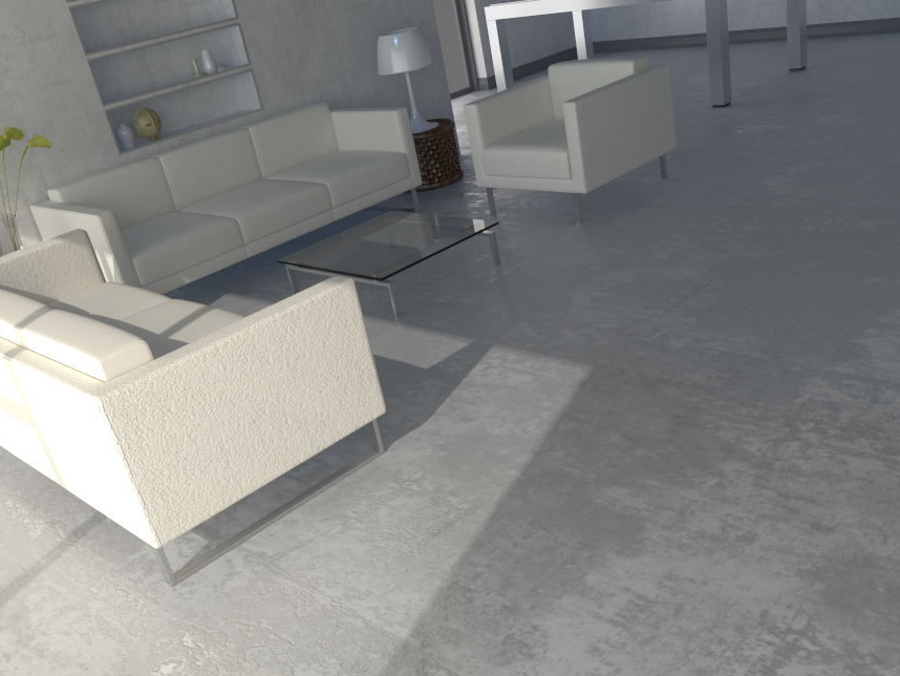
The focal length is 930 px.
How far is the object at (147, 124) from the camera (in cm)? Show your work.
Opposite edges: (148, 108), (148, 140)
Physical size ≈ 17.6 cm
Size in pixels = 140 - 108 = 32 px
Depth = focal length * physical size / size in pixels = 930 * 17.6 / 32 = 511.5 cm
